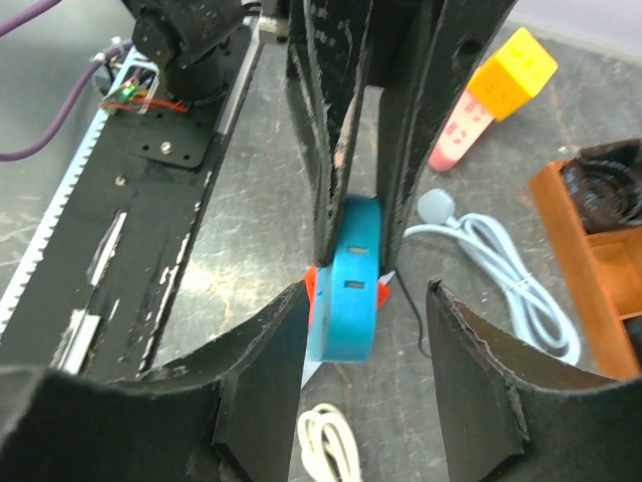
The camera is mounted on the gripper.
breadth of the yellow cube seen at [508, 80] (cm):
6
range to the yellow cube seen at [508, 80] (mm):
445
